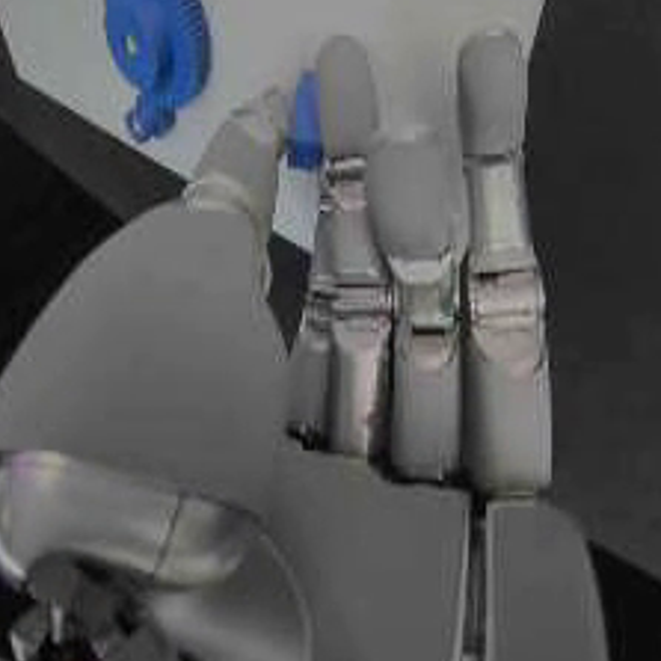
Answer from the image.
**How far does the point at (487, 7) lie from the point of view of this shot? Roughly is fine. Say it as you would aloud.**
nine centimetres

**Can you tell if the point at (549, 54) is more than 4 centimetres away from the camera? Write 1 for yes and 0 for no.**
1

**Checking: how far is the point at (606, 182) from my camera right now? Roughly is fine. Say it as you would aloud.**
eleven centimetres

